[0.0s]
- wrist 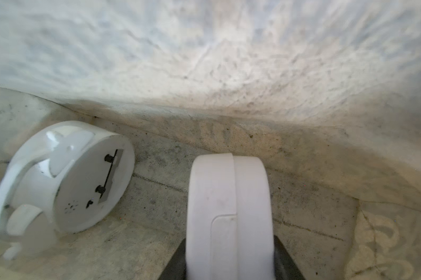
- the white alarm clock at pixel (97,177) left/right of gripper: left
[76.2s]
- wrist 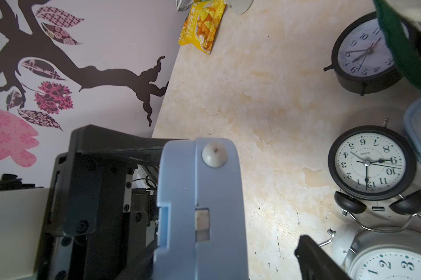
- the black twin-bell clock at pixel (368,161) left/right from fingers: 164 millimetres to the right
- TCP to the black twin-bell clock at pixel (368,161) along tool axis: 123 millimetres
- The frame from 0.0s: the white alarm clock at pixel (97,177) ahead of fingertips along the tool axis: 71 millimetres
